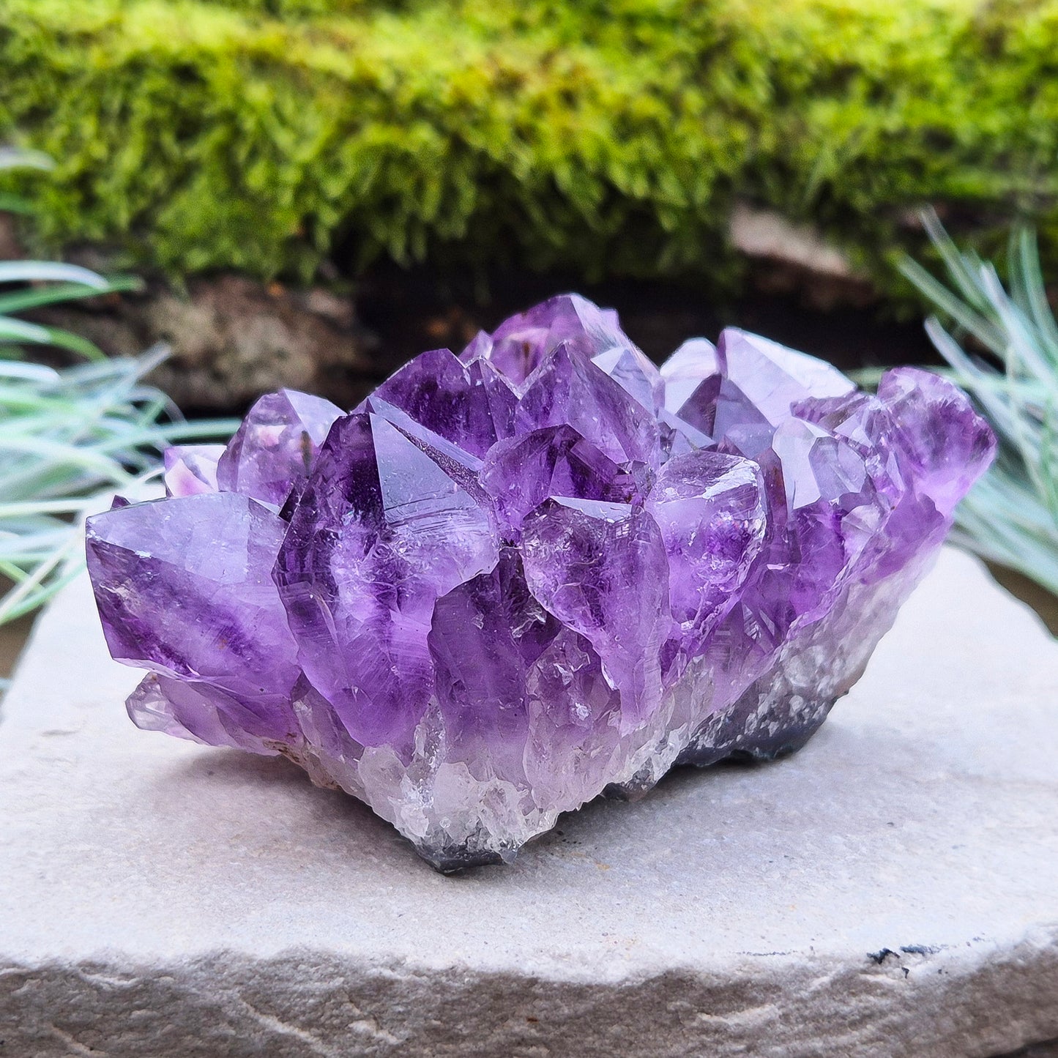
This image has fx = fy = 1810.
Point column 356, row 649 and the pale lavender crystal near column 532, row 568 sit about 2.3 cm from each other.
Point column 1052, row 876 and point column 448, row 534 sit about 8.8 cm from each other.
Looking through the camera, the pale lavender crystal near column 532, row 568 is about 20.6 cm away.
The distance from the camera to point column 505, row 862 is 22.1 cm.
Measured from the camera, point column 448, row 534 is 20.4 cm away.
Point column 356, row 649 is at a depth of 20.9 cm.
